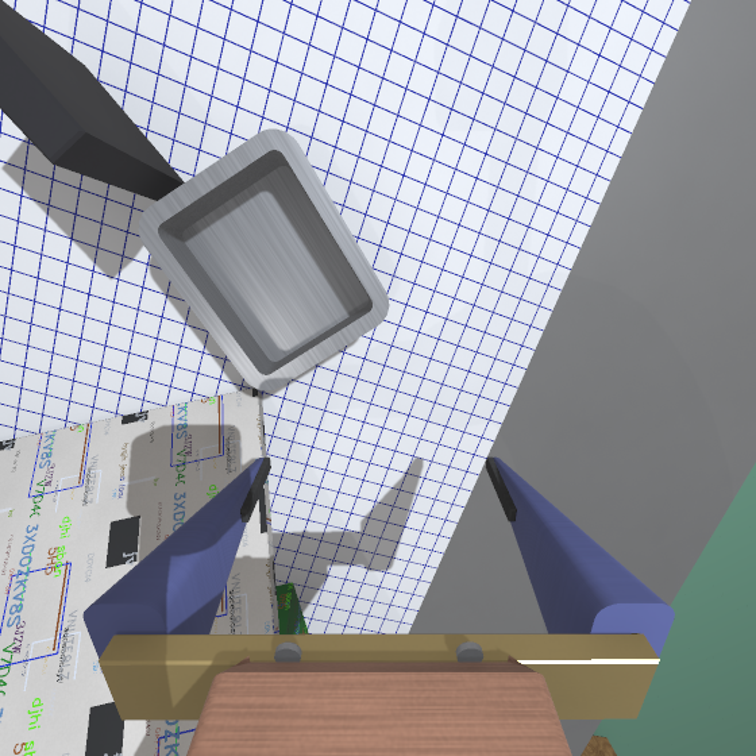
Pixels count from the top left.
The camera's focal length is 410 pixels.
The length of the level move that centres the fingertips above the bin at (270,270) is 8.0 cm.
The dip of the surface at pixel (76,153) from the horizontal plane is 90 degrees.
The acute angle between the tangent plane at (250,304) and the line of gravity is 90 degrees.
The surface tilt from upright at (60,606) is 45 degrees.
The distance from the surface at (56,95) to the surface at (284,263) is 8.6 cm.
